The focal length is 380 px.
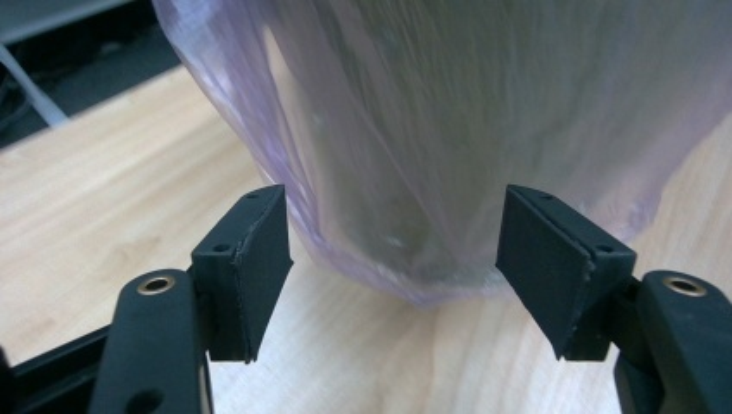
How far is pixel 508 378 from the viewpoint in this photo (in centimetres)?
17.1

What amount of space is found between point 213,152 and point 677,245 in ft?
1.03

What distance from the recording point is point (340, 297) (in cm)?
20.2

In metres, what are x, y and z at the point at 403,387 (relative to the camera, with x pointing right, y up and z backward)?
(0.017, -0.083, -0.171)

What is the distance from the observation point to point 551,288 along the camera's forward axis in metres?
0.08

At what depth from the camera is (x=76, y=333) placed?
0.20 metres

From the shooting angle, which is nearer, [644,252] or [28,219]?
[644,252]

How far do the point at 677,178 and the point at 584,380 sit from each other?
17.2 centimetres

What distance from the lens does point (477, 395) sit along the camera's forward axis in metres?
0.17

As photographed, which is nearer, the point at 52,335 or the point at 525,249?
the point at 525,249

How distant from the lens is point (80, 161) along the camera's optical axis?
0.943 ft

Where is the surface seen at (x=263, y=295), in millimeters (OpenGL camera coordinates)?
(-24, -21, -87)

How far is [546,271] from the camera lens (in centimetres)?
8.3

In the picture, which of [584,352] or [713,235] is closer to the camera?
[584,352]

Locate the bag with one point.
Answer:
(449, 130)

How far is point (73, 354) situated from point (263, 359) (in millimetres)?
129

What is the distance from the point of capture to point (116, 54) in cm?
174.1

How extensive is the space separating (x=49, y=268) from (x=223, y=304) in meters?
0.22
